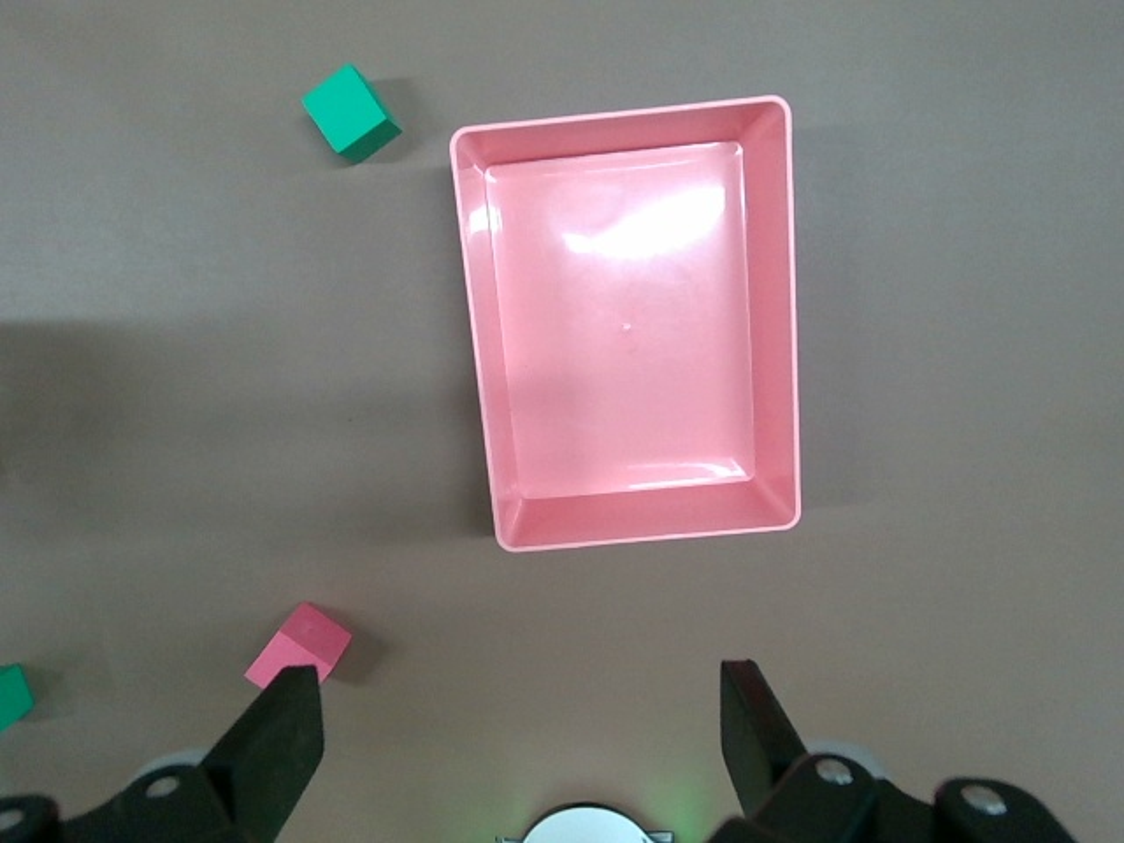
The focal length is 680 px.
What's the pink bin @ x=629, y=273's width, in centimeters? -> Approx. 24.3cm.
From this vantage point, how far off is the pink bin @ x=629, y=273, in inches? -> Approx. 23.2in.
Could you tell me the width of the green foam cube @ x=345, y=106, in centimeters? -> Approx. 5.1cm.
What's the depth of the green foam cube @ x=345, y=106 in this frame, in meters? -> Approx. 0.520m.
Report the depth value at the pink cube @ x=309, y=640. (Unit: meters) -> Approx. 0.626m.
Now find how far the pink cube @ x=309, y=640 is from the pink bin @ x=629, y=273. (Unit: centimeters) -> Approx. 44.3cm.
